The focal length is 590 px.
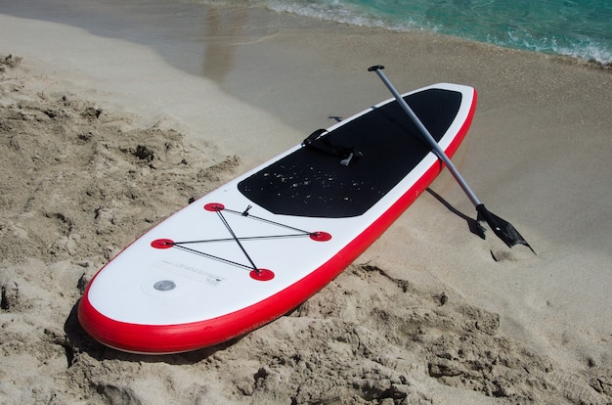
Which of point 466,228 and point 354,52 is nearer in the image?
point 466,228

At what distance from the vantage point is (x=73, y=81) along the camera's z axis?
5.41m

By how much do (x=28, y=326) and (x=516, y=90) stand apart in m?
4.67

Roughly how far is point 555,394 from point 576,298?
820mm

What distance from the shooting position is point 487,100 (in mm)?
5406

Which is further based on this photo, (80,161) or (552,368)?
(80,161)

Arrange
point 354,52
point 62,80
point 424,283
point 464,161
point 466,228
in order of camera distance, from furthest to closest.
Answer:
point 354,52 → point 62,80 → point 464,161 → point 466,228 → point 424,283

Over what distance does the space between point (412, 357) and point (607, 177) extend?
2521 millimetres

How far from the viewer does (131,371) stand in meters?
2.45

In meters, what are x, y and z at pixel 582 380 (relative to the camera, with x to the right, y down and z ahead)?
(1.18, 0.76, 2.51)

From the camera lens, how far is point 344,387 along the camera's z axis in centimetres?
237

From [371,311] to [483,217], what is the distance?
1.26m

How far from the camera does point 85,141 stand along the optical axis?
4.29 meters

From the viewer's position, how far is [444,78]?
5918mm

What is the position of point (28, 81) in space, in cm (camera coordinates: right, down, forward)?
(-246, -107, 520)

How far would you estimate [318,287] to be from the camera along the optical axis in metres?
2.93

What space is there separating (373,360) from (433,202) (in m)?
1.74

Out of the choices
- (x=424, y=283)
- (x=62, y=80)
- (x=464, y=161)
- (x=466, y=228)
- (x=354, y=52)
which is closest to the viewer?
(x=424, y=283)

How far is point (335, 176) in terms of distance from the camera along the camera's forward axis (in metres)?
3.73

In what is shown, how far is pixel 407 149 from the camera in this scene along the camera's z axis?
13.5 feet

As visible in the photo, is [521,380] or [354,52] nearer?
[521,380]

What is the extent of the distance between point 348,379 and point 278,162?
181 cm

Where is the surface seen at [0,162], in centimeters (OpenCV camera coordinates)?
(-203, -26, 389)
